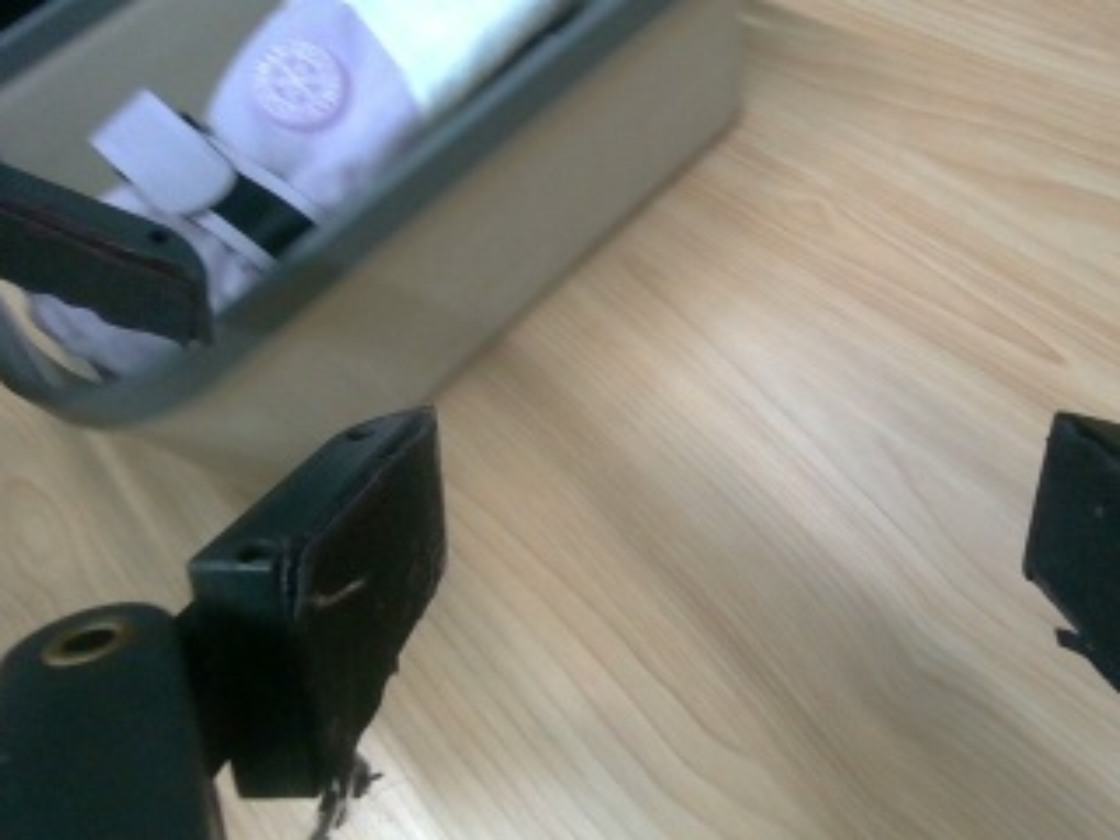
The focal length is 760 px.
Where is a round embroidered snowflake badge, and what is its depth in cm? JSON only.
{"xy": [299, 71], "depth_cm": 25.1}
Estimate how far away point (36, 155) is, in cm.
29.0
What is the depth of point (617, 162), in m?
0.269
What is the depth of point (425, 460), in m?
0.089
